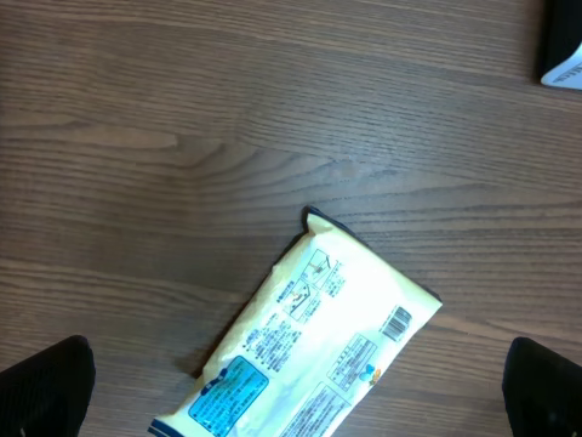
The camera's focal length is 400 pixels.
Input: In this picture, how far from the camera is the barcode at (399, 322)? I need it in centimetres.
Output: From the lens, the barcode at (399, 322) is about 31 centimetres away.
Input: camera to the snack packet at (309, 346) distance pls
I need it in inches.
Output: Seen from the camera, the snack packet at (309, 346) lies at a depth of 12 inches.
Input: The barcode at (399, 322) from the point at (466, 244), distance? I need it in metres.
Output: distance from the barcode at (399, 322) to the point at (466, 244) is roughly 0.10 metres
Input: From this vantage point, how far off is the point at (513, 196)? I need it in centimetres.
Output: Looking through the camera, the point at (513, 196) is about 35 centimetres away.
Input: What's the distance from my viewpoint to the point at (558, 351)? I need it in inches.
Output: Relative to the camera, the point at (558, 351) sits at a depth of 14 inches.
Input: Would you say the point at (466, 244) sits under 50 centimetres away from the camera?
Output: Yep
